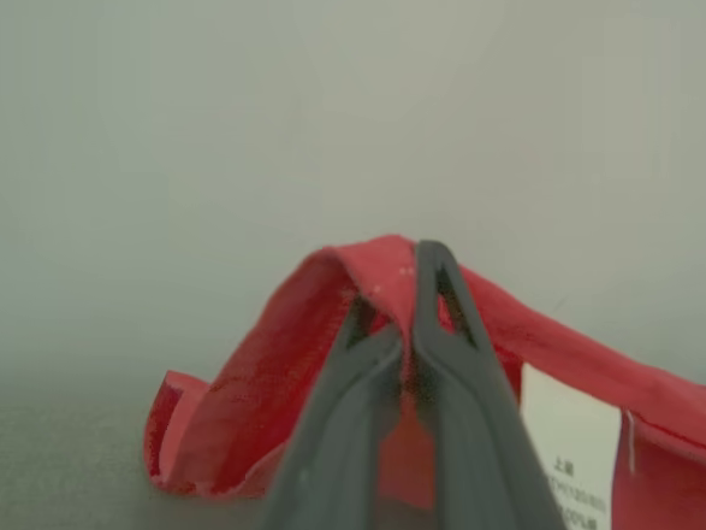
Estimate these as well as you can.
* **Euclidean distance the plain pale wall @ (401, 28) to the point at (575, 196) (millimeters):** 206
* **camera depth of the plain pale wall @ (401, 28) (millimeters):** 378
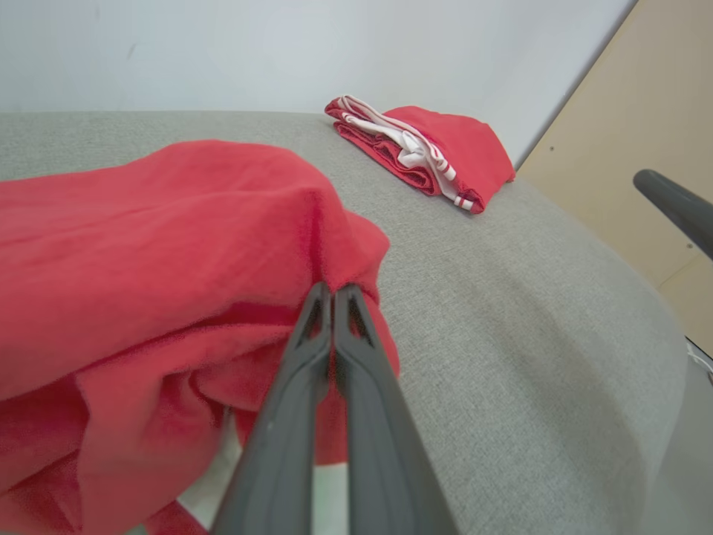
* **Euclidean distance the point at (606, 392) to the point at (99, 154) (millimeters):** 396
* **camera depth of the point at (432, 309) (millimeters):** 253
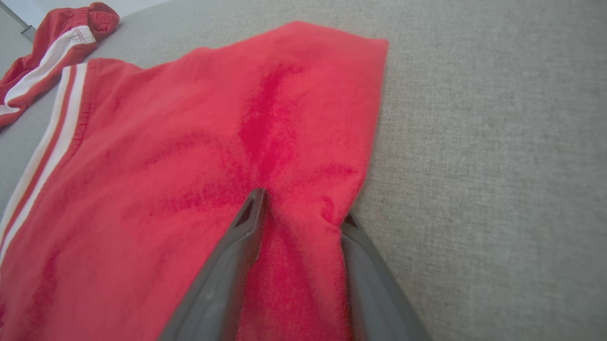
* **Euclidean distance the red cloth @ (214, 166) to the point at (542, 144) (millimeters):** 130
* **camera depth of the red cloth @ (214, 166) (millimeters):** 103
